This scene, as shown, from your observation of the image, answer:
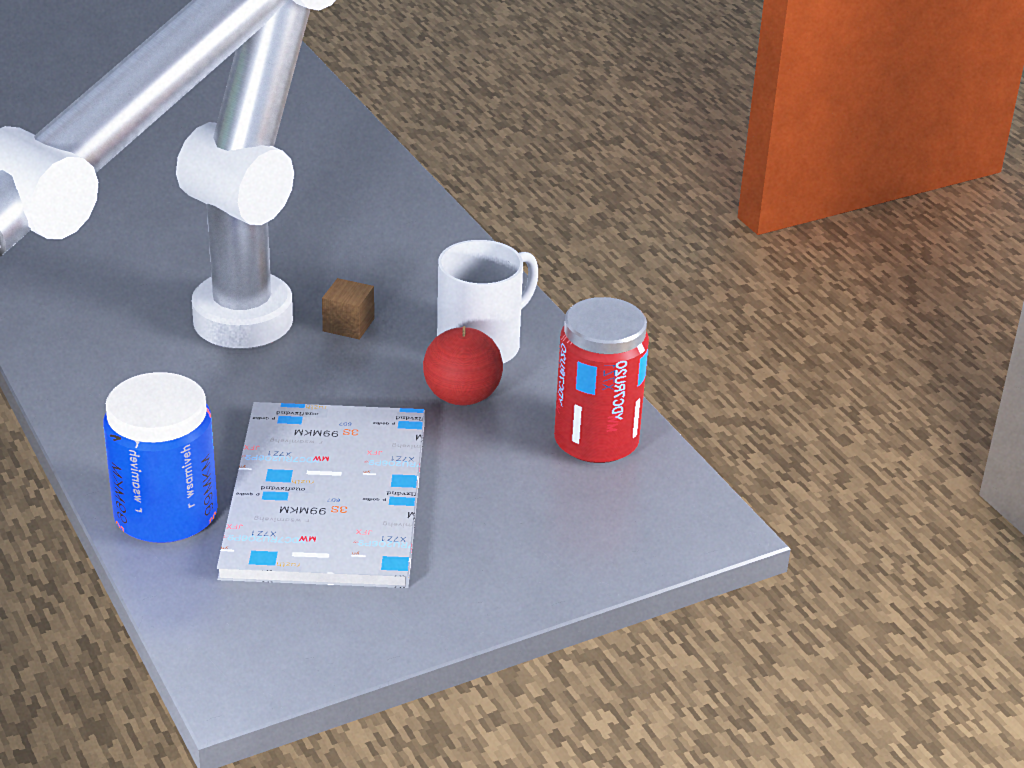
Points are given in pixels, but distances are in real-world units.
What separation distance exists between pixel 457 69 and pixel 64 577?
1788 mm

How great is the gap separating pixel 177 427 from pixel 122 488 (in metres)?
0.083

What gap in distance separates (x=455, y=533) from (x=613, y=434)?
17.6cm

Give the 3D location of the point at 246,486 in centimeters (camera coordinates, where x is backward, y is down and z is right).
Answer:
(-168.4, 9.0, -23.4)

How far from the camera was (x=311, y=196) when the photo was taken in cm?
212.3

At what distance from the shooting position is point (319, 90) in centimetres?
232.9

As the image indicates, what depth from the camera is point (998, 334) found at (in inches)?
135.40

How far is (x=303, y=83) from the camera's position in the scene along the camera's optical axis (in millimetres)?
2343

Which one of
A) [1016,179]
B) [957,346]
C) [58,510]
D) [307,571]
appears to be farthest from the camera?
[1016,179]

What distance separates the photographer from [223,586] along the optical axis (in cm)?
159.7

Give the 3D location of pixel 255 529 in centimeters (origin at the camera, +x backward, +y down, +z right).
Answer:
(-163.7, 12.5, -22.0)

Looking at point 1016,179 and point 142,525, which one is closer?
point 142,525

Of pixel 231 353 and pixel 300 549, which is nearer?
pixel 300 549

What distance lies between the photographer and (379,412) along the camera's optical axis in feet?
5.838

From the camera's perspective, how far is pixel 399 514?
166.1cm

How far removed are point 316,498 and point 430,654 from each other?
20.7 cm

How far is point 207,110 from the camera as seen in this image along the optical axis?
7.471 feet
